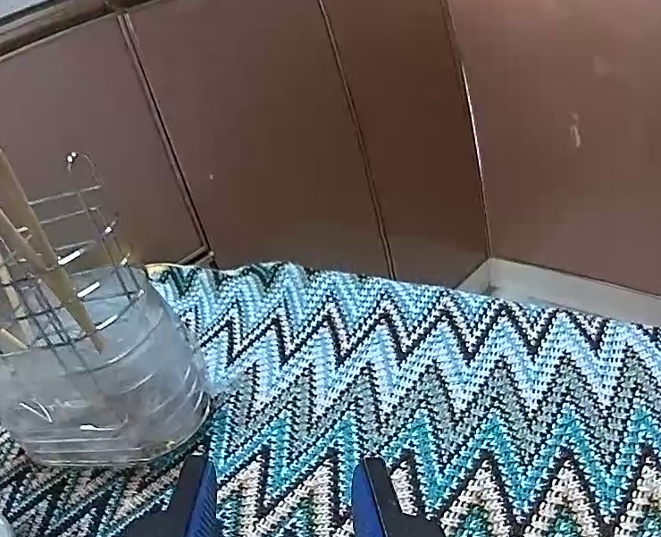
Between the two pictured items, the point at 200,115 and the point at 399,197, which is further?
the point at 399,197

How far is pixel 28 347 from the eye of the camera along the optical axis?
0.25 m

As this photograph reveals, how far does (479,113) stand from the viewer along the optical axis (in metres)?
0.98

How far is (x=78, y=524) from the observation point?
0.843 ft

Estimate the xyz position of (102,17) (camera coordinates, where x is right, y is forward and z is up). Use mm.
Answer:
(-232, 504, 272)

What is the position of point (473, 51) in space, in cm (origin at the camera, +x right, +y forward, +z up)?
(26.2, 92.1, 39.5)

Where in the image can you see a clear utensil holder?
[84, 376]

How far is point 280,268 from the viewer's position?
1.485 feet

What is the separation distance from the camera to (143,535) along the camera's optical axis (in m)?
0.08

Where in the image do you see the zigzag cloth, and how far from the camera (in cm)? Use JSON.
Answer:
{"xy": [450, 421], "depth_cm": 27.1}

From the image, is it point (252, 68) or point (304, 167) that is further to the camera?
point (304, 167)

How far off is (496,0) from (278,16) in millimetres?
409

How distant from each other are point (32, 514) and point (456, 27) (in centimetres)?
96.3

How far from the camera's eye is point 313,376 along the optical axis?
33.1 centimetres

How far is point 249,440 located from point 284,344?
8.7 cm

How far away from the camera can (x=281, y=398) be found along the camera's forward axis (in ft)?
1.05

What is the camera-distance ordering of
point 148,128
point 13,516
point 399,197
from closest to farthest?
point 13,516
point 148,128
point 399,197

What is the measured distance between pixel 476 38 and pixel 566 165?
273 mm

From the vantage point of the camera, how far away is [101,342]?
0.25 m
